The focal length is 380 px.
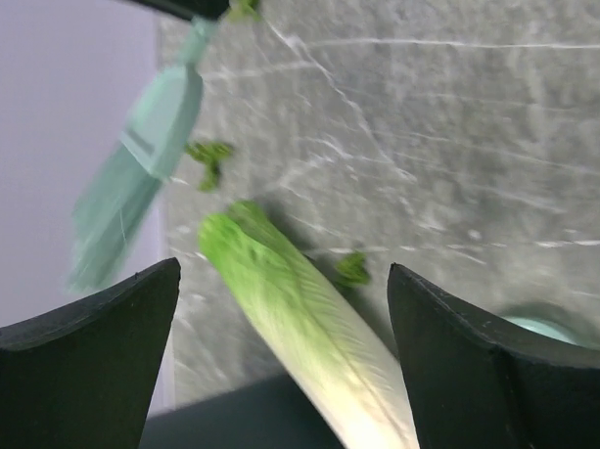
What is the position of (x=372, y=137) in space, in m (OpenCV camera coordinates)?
(0.067, -0.080, 0.354)

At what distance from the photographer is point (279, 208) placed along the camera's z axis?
0.433m

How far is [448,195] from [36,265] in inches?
19.83

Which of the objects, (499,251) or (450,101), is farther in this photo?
(450,101)

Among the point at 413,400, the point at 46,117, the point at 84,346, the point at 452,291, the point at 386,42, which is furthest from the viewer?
the point at 46,117

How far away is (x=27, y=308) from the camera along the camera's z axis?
0.482 meters

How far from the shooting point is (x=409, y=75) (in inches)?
13.00

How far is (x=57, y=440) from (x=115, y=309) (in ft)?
0.101

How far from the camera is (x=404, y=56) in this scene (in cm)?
33.3

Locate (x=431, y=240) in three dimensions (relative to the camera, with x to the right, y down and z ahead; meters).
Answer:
(0.109, 0.013, 0.318)

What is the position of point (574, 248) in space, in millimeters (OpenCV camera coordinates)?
(183, 16, 254)

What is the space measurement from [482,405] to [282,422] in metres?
0.298

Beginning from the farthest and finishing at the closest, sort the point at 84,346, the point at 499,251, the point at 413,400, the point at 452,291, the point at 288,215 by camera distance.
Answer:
the point at 288,215 → the point at 452,291 → the point at 499,251 → the point at 413,400 → the point at 84,346

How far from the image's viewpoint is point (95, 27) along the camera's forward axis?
0.561 m

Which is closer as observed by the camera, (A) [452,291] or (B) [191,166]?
(A) [452,291]

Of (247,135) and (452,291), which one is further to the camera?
(247,135)

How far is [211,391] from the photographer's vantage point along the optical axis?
1.693ft

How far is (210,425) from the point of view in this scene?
11.82 inches

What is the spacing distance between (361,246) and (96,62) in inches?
19.14

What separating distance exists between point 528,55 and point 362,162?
15.1 cm

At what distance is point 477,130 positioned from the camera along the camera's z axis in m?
0.294

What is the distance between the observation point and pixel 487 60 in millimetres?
289

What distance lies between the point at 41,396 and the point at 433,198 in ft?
0.977
